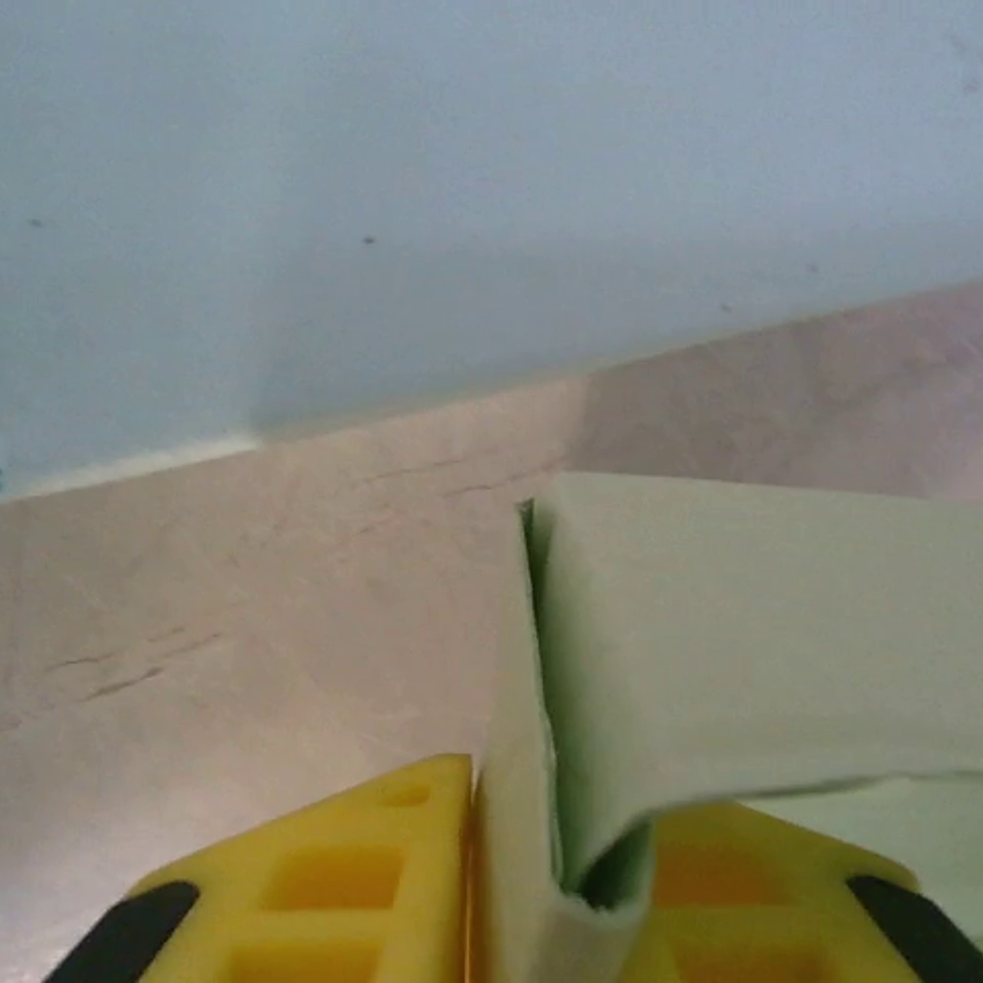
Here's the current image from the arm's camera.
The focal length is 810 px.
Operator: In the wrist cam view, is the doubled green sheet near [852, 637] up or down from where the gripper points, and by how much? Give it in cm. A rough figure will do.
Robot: Up 4 centimeters
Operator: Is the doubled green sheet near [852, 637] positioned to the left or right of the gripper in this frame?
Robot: Right
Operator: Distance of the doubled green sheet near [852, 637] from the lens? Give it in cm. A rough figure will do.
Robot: 6 centimeters
